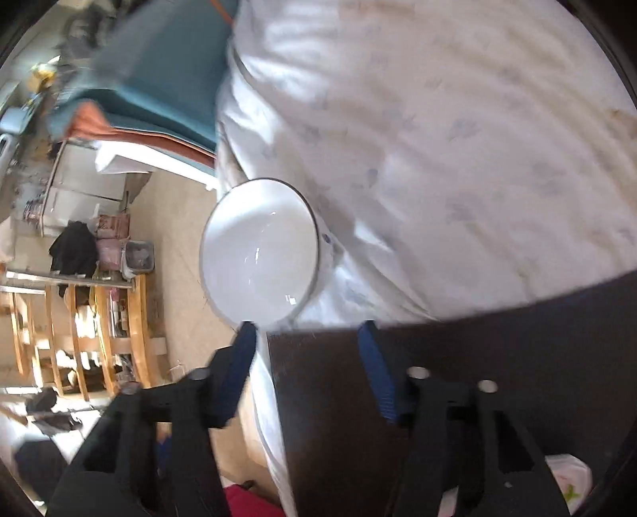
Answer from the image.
Between point (462, 336) and point (221, 63), the one that comes first in depth is point (462, 336).
From the viewpoint of this photo, point (147, 222) is 137.1 centimetres away.
The z-distance from the camera to point (188, 267) is 104.1 centimetres.
From where the picture was taken, point (247, 71) is about 23.7 centimetres away.
Point (484, 150) lies at roughly 13.5 centimetres from the camera.
The depth of point (184, 133) is 23.1 centimetres.
